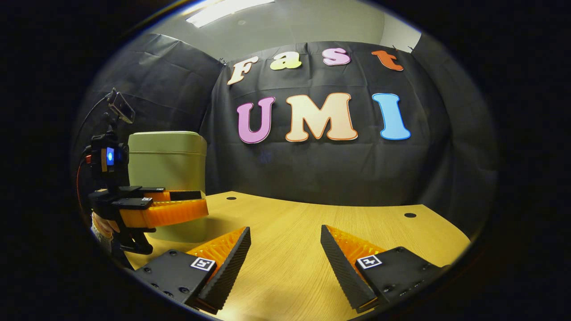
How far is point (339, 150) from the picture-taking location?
64.1 cm

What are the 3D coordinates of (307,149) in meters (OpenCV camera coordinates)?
(0.109, -0.090, 0.708)

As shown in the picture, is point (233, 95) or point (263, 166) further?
point (233, 95)

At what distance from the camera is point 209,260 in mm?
65

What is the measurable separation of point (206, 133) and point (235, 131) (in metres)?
0.316

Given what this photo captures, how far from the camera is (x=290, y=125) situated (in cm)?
74.9

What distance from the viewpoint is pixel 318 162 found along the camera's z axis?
0.686 m

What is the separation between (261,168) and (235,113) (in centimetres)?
51.5

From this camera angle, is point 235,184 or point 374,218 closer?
point 374,218

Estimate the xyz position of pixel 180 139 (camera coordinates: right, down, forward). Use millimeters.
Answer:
(-221, -59, 230)

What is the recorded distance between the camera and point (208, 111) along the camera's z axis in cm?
100.6

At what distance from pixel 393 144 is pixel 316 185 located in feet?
1.507

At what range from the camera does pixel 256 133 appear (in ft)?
2.745

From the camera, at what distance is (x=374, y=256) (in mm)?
63

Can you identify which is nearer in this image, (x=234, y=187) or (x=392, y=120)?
(x=392, y=120)

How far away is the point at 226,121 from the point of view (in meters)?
0.931

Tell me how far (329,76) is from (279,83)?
0.327m

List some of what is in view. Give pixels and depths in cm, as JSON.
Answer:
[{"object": "black cloth wall", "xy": [312, 170], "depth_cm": 70.0}, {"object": "bin", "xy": [178, 164], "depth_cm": 23.2}]
